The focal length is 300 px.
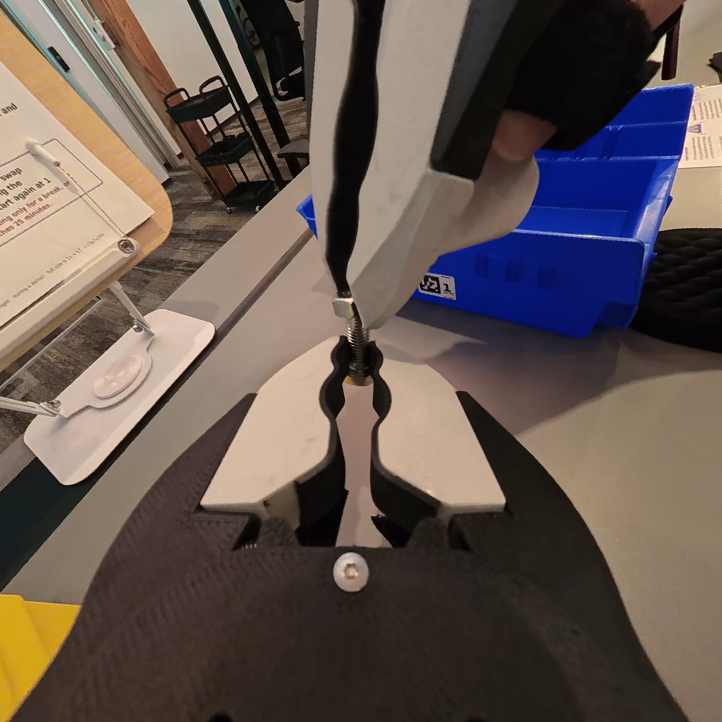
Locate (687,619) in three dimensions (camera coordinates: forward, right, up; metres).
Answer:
(0.152, 0.163, -0.130)

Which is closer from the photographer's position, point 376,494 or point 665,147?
point 376,494

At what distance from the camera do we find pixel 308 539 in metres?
0.220

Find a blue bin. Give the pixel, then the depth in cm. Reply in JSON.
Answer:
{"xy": [547, 273], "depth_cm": 21.5}

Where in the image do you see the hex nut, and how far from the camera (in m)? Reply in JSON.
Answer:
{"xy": [343, 307], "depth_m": 0.113}

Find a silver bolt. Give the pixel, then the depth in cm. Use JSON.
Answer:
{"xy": [356, 340], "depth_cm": 12.2}

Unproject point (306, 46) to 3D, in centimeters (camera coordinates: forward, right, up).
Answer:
(10.2, -1.8, 10.6)

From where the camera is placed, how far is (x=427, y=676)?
40 millimetres

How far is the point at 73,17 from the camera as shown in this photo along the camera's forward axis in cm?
287.1

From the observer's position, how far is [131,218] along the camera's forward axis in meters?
0.281

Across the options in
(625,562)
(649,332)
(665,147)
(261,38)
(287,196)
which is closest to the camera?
(625,562)

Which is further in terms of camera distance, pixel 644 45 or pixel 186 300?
pixel 186 300

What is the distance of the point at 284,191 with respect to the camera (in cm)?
61.3

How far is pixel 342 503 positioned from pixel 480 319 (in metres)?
0.208

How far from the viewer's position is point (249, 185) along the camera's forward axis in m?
2.417

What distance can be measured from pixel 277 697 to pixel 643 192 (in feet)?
1.471

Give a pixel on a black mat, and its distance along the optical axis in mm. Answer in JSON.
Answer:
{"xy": [683, 281], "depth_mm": 240}

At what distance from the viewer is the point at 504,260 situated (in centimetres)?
22.5

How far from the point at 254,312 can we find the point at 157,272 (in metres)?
2.350

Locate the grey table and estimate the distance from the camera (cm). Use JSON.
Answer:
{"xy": [586, 430], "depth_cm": 21.4}

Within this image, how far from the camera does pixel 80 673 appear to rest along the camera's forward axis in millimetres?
43

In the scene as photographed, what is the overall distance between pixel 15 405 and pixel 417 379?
1.366ft
